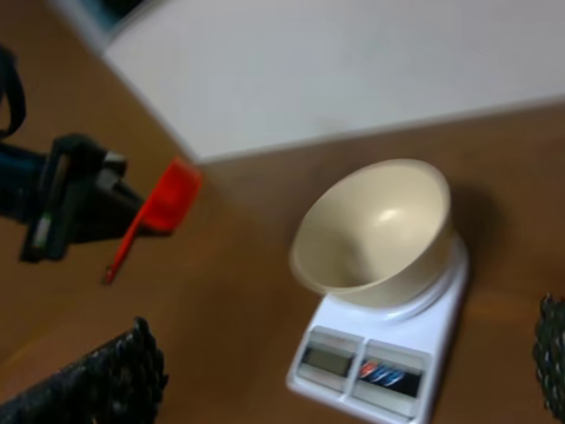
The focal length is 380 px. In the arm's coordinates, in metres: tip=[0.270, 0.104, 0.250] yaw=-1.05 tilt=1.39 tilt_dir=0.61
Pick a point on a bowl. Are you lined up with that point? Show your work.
Bowl: pixel (376, 236)
Spot straight below the gripper: below the image
Gap right in the image ≈ -0.053 m
Gap up in the image ≈ 0.285 m
Image right, in the arm's axes = (cos(yaw), sin(yaw)) = (cos(-1.05), sin(-1.05)) = (0.498, -0.867)
Image up, in the arm's axes = (-sin(yaw), cos(yaw)) = (0.867, 0.498)
Move = gap right × image right + gap up × image up = -0.053 × (0.498, -0.867) + 0.285 × (0.867, 0.498) = (0.221, 0.188) m
Target = tip + move = (0.270, 0.104) + (0.221, 0.188) = (0.491, 0.292) m
Length of the move = √(0.221² + 0.188²) = 0.290 m
Lined up (within 0.02 m)? 0.290 ≥ 0.02, so no
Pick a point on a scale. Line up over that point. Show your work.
Scale: pixel (370, 355)
Spot straight below the gripper: below the image
Gap right in the image ≈ -0.085 m
Gap up in the image ≈ 0.158 m
Image right, in the arm's axes = (cos(yaw), sin(yaw)) = (cos(-1.05), sin(-1.05)) = (0.498, -0.867)
Image up, in the arm's axes = (-sin(yaw), cos(yaw)) = (0.867, 0.498)
Move = gap right × image right + gap up × image up = -0.085 × (0.498, -0.867) + 0.158 × (0.867, 0.498) = (0.095, 0.152) m
Target = tip + move = (0.270, 0.104) + (0.095, 0.152) = (0.365, 0.256) m
Length of the move = √(0.095² + 0.152²) = 0.179 m
Lined up already (within 0.02 m)? 0.179 ≥ 0.02, so no
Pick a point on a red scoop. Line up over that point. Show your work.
Red scoop: pixel (168, 201)
Spot straight below the gripper: below the image
Gap right in the image ≈ -0.171 m
Gap up in the image ≈ 0.204 m
Image right, in the arm's axes = (cos(yaw), sin(yaw)) = (cos(-1.05), sin(-1.05)) = (0.498, -0.867)
Image up, in the arm's axes = (-sin(yaw), cos(yaw)) = (0.867, 0.498)
Move = gap right × image right + gap up × image up = -0.171 × (0.498, -0.867) + 0.204 × (0.867, 0.498) = (0.092, 0.250) m
Target = tip + move = (0.270, 0.104) + (0.092, 0.250) = (0.362, 0.354) m
Length of the move = √(0.092² + 0.250²) = 0.266 m
Lined up already (within 0.02 m)? 0.266 ≥ 0.02, so no
